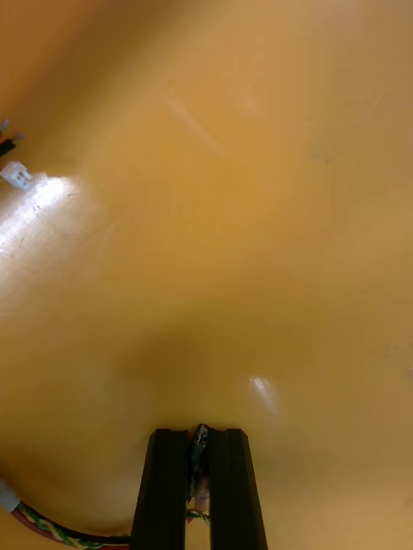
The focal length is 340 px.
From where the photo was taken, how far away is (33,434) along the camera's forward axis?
10.0 cm

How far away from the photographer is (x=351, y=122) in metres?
0.066

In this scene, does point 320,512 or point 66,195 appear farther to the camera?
point 320,512

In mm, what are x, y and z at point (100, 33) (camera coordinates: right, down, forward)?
(-18, -43, 60)

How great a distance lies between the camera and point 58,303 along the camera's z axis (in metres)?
0.082

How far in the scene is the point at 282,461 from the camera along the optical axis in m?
0.103

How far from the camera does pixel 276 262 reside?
3.04 inches

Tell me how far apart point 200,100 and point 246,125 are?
0.010 meters

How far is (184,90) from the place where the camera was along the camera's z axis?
0.209 feet

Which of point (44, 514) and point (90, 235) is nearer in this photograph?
point (90, 235)

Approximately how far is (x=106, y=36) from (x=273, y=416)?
98mm

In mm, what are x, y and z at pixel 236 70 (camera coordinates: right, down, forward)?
(7, -38, 62)

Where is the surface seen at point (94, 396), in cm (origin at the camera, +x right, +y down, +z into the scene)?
(-2.9, 3.4, 9.4)

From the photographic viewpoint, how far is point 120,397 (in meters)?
0.094

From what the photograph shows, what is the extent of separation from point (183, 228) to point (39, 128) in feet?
0.114

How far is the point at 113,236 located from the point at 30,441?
71mm

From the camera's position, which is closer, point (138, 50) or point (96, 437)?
point (138, 50)

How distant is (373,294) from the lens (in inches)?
3.16

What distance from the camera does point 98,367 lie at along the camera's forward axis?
0.090 metres
